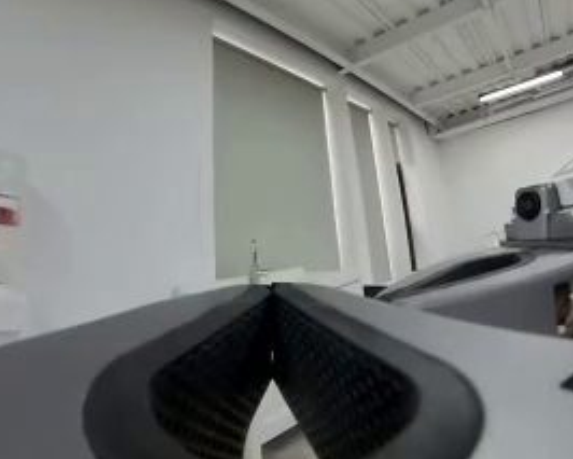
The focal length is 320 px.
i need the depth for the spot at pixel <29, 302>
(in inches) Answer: 46.2
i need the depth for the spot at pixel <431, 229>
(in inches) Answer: 177.3
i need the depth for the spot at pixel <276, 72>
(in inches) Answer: 101.6
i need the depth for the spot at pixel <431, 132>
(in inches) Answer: 196.4
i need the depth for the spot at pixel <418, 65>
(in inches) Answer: 137.7
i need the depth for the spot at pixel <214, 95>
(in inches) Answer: 80.0
